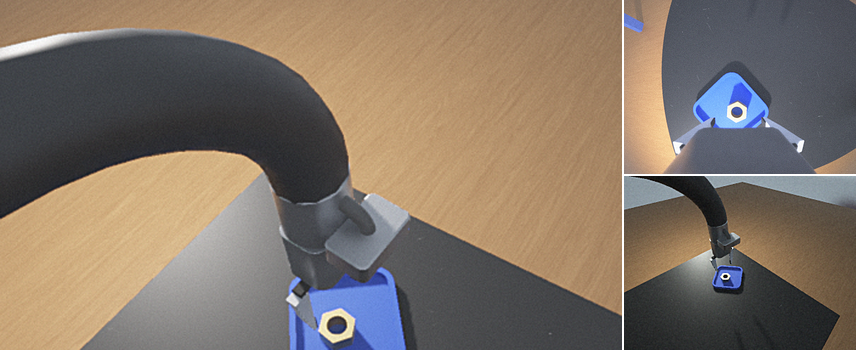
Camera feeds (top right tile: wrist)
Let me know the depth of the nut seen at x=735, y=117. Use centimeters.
22.7 cm
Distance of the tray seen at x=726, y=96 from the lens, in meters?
0.239 m
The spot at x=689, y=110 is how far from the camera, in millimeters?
246 mm
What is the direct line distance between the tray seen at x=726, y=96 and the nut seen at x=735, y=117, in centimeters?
4.8 cm
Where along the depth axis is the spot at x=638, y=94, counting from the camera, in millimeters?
1218 mm
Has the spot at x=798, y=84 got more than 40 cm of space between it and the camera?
No
